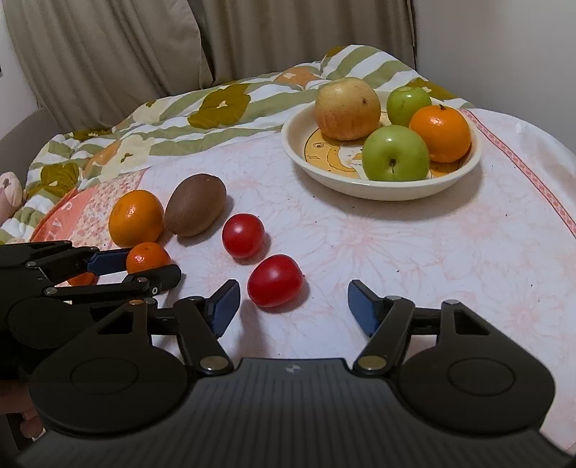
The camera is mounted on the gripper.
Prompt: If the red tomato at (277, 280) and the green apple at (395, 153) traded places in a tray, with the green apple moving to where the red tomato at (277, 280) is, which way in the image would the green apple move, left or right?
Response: left

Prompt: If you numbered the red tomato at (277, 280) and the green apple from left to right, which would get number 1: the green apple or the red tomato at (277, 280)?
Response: the red tomato

